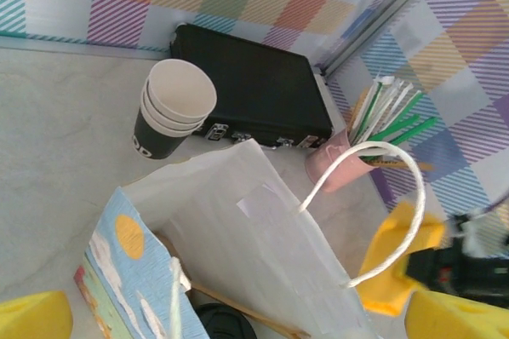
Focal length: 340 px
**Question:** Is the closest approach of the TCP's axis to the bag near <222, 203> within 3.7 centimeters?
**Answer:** no

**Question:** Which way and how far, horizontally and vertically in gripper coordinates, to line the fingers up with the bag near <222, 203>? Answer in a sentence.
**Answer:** The sideways and vertical offset from the gripper's axis to the bag near <222, 203> is 1.3 centimeters to the left and 8.2 centimeters down.

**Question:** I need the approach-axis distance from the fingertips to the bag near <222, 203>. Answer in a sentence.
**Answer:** In the pointing direction, the distance still to close between the jaws and the bag near <222, 203> is 20.4 centimeters.

